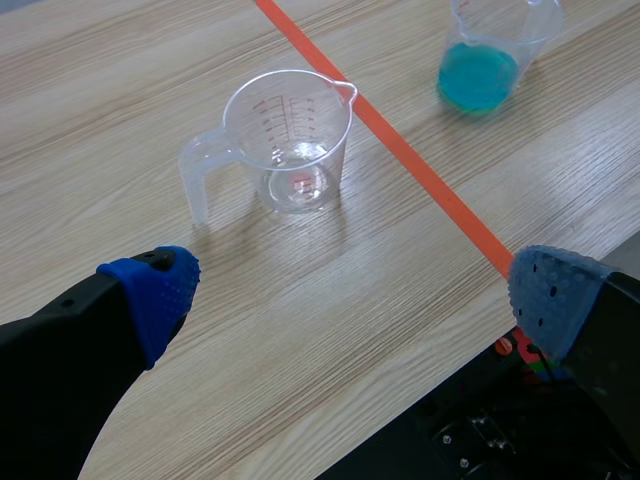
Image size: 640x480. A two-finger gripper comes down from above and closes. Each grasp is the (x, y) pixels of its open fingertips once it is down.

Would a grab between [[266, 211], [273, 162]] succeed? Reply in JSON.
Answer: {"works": true}

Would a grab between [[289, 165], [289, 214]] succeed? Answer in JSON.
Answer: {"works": true}

